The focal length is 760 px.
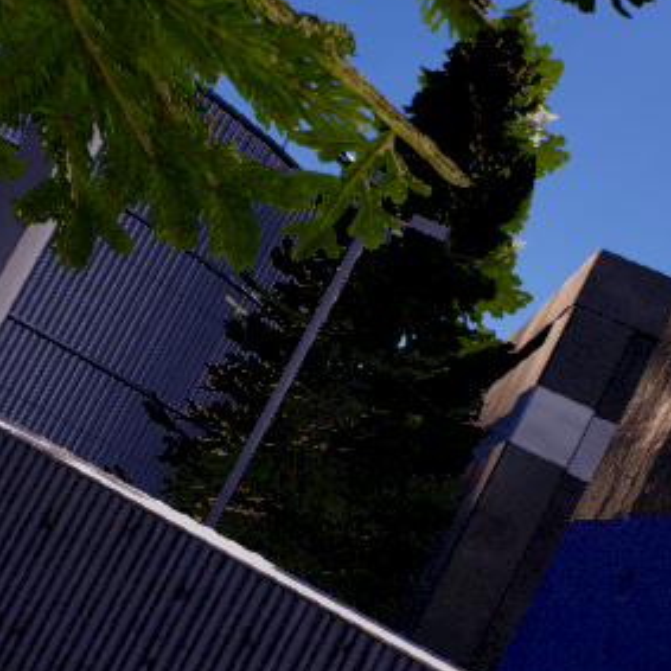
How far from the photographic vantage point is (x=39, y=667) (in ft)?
24.0

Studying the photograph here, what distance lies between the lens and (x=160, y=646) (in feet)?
24.3

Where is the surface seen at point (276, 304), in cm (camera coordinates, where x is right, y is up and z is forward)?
(-128, 56, 1514)

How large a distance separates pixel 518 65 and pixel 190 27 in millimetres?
17042

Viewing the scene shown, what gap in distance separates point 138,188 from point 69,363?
46.5 ft

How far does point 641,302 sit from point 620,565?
41.6ft

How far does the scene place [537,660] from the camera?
1.43 meters

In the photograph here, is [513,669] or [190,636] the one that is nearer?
[513,669]

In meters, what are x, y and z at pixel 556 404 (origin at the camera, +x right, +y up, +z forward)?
(3.31, -1.16, 12.84)

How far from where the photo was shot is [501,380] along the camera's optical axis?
1823 centimetres

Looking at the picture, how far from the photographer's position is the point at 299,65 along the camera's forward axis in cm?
130

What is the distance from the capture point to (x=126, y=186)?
165 cm

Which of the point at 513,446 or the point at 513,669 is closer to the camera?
the point at 513,669

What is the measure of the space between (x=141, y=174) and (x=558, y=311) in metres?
13.1

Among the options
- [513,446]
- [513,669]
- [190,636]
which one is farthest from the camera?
[513,446]

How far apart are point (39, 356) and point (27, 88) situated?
1422 centimetres

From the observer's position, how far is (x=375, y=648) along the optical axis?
7.52 meters

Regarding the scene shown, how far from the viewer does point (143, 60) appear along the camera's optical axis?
1.40m

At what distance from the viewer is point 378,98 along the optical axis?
1313mm

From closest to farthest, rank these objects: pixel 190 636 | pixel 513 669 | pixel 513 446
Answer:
pixel 513 669 < pixel 190 636 < pixel 513 446

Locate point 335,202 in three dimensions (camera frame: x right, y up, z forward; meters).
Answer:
(-0.02, 0.27, 1.64)

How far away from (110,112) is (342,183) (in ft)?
1.59

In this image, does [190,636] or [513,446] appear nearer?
[190,636]
